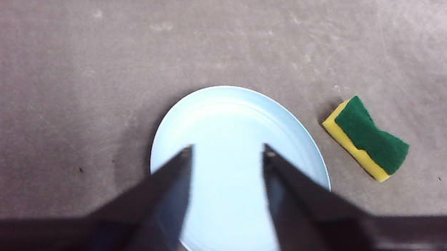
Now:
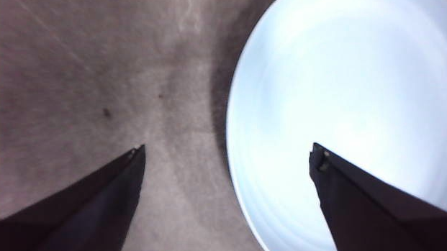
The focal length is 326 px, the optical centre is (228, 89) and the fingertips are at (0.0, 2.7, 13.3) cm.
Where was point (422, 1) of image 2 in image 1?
[265, 105]
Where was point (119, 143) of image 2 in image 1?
[88, 187]
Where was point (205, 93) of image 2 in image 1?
[140, 158]
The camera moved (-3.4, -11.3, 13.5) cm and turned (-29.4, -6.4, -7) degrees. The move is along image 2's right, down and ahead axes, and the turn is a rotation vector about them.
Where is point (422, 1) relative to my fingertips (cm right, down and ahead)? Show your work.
In image 1: (265, 105)
Lens distortion: small
Without the rotation = (265, 105) rotated by (29.4, 6.4, 7) degrees = (318, -68)
Parallax in x = 318 - 422 = -104 px
Pixels from centre = 318 - 228 = 90 px
Depth = (focal length * move right - pixels from centre * move ahead) / parallax = (326 * (-3.4) - 90 * 13.5) / (-104) = (-1108.4 - 1215) / (-104) = -2323.4 / (-104) = 22.3 cm
Right of the camera = (x - centre x) * depth / focal length = (422 - 228) * 22.3 / 326 = 13.3 cm
Down from the camera = (y - centre y) * depth / focal length = (1 - 89) * 22.3 / 326 = -6.0 cm
From the fingertips = (right, down, depth) - fingertips = (13.3, -6.0, 22.3) - (0.0, 2.7, 13.3) = (13.3, -8.7, 9.0) cm
Would closing now pinch that exact spot? no
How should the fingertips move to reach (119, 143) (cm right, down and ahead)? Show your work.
In image 1: (88, 187)
Lens distortion: small
Without the rotation = (88, 187) rotated by (29.4, 6.4, 7) degrees = (130, 1)
Parallax in y = 1 - 143 = -142 px
Pixels from centre = 1 - 89 = -88 px
Depth = (focal length * move down - pixels from centre * move ahead) / parallax = (326 * (-11.3) - (-88) * 13.5) / (-142) = (-3683.8 - (-1188)) / (-142) = -2495.8 / (-142) = 17.6 cm
Right of the camera = (x - centre x) * depth / focal length = (119 - 228) * 17.6 / 326 = -5.9 cm
Down from the camera = (y - centre y) * depth / focal length = (143 - 89) * 17.6 / 326 = 2.9 cm
From the fingertips = (right, down, depth) - fingertips = (-5.9, 2.9, 17.6) - (0.0, 2.7, 13.3) = (-5.9, 0.2, 4.3) cm
Would closing now pinch that exact spot? no
